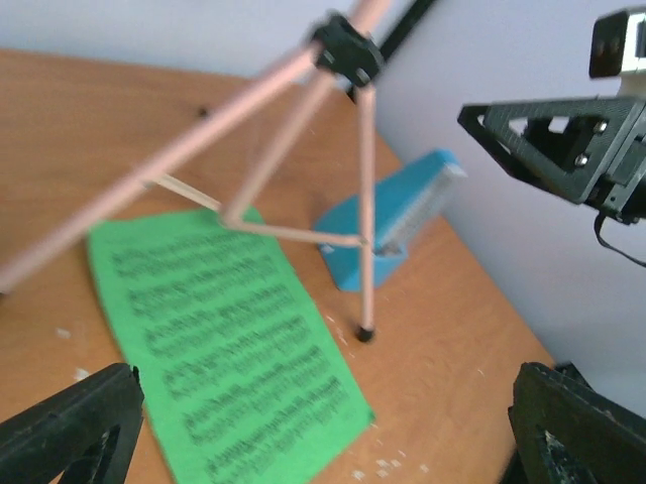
Input: If the goal is to move the gripper toward the blue metronome located at <409, 197>, is the correct sideways direction left or right?
Output: right
Input: If someone dragged the blue metronome located at <409, 197> to the stand located at <339, 49>, would that drag bring the object closer to the camera or farther from it?
Output: closer
Input: Which direction on screen, down or up, brings the stand located at <339, 49> to the blue metronome located at <409, 197>?
Output: down
